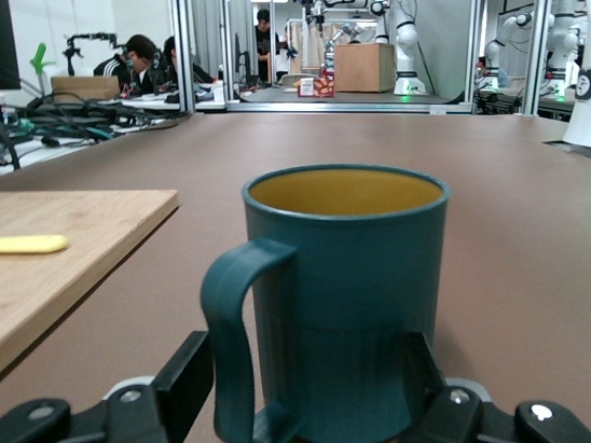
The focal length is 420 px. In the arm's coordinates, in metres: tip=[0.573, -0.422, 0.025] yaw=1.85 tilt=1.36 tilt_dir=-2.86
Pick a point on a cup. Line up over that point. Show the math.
Cup: pixel (342, 293)
Spot straight below the gripper: (310, 416)
Offset right in the image ≈ 0.013 m
Offset up in the image ≈ -0.034 m (as if seen from straight overhead; perspective puts the point's pixel above the landing spot)
Image right, in the arm's axes = (cos(yaw), sin(yaw)) = (cos(1.85), sin(1.85)) = (-0.276, 0.961)
Image up, in the arm's axes = (-sin(yaw), cos(yaw)) = (-0.961, -0.276)
Move = offset right × image right + offset up × image up = 0.013 × (-0.276, 0.961) + (-0.034) × (-0.961, -0.276) = (0.029, 0.022) m
Target = tip + move = (0.573, -0.422) + (0.029, 0.022) = (0.602, -0.400) m
Length of the move = √(0.029² + 0.022²) = 0.036 m
Lined up already (within 0.02 m)? 0.036 ≥ 0.02, so no
